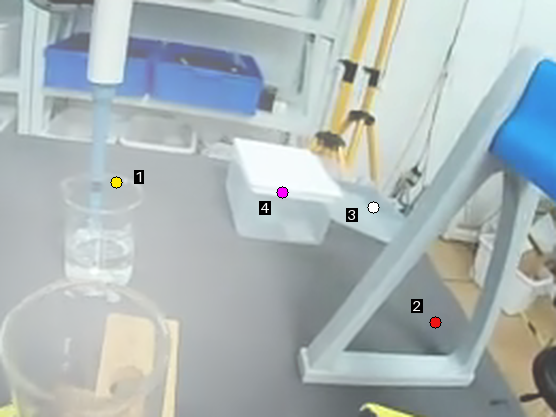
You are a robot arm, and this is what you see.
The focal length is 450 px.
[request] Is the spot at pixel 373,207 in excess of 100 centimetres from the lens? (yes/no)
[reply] No
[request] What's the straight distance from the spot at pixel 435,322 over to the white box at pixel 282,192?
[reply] About 20.9 centimetres.
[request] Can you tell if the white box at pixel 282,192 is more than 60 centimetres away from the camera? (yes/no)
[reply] No
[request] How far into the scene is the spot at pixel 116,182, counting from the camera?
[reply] Roughly 34.8 centimetres.
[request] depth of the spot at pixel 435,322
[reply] Roughly 43.6 centimetres from the viewpoint.
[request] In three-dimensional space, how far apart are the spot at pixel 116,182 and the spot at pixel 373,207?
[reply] roughly 31.8 centimetres
